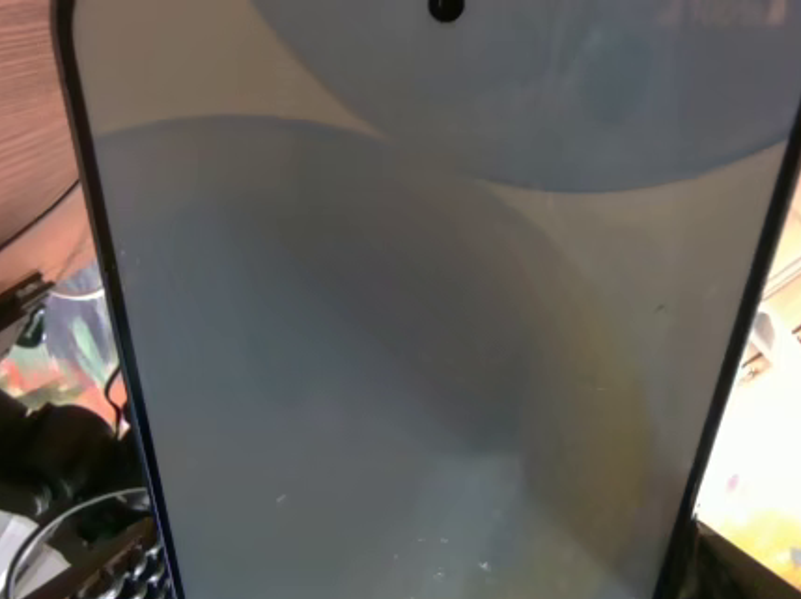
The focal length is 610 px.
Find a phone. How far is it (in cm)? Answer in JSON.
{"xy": [434, 374], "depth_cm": 7.2}
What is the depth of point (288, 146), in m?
0.06
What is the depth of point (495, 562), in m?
0.08
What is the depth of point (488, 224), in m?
0.06
